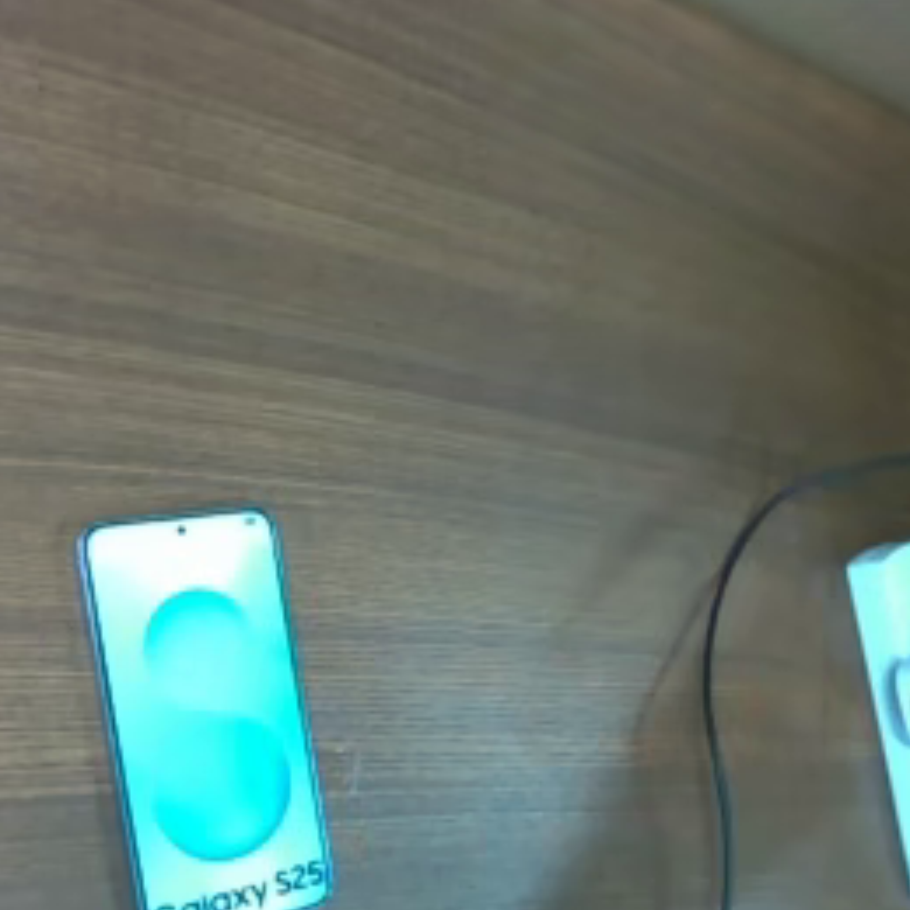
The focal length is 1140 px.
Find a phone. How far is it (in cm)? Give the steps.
Location: (180, 572)
Endpoints: (108, 741), (302, 709)
Size in the image = √((302 - 108)² + (741 - 709)²) = 197 px
Physical size ≈ 6.7 cm
Distance = focal length · physical size / size in the image = 1140 · 6.7 / 197 = 38.8 cm
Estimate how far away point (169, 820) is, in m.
0.377
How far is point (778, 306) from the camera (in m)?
0.592
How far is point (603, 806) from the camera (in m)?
0.498
